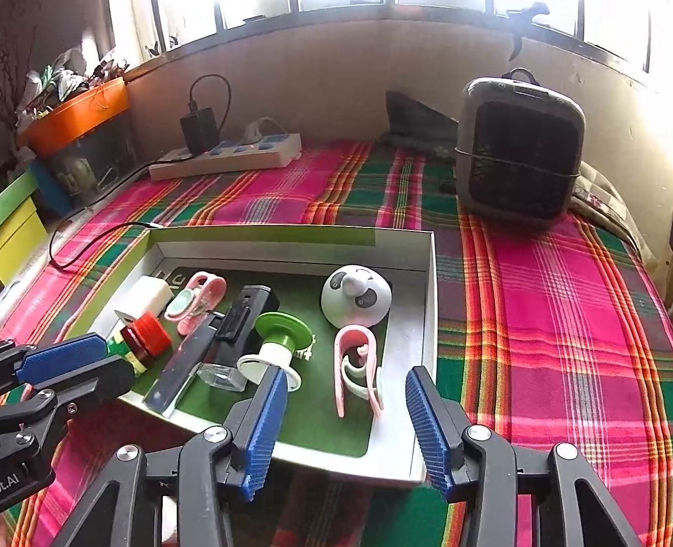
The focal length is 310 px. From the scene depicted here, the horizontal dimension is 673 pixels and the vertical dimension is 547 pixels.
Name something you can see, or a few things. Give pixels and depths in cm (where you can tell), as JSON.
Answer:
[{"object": "grey heater", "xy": [521, 152], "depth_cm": 21.2}, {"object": "orange tray", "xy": [80, 111]}]

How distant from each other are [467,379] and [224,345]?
138 mm

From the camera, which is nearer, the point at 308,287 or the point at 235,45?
the point at 308,287

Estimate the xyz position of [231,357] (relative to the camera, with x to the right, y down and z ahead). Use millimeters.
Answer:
(-57, 44, 155)

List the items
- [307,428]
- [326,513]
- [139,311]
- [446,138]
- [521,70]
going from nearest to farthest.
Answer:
[326,513] → [307,428] → [139,311] → [521,70] → [446,138]

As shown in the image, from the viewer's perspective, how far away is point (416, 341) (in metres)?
0.175

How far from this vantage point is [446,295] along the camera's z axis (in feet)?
0.665

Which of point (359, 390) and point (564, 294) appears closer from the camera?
point (359, 390)

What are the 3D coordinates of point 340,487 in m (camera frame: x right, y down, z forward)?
(0.001, 0.100, 0.120)

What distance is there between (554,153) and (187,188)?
439mm

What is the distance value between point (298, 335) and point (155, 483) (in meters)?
0.109

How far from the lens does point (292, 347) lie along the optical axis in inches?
6.26

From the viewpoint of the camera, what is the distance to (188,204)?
1.139ft

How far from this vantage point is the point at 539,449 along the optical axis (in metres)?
0.116

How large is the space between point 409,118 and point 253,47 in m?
0.275

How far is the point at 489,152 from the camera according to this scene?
0.227 metres

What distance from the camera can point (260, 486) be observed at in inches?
2.72

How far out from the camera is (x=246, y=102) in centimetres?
44.6
